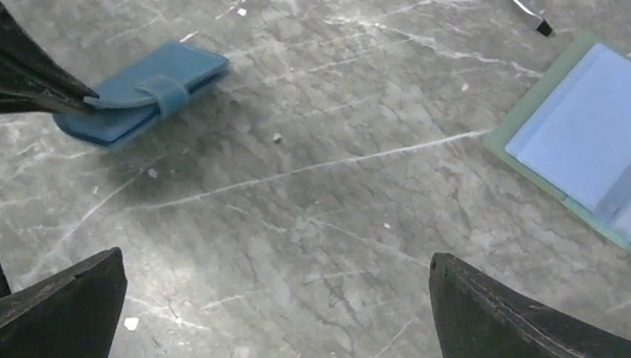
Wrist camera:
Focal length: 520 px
What's the depth of the spot at (282, 303) in this frame? [m] -> 0.330 m
distance from camera to the spot at (55, 11)? [m] -> 0.442 m
How far does the camera sit from the spot at (591, 104)? [m] -> 0.328 m
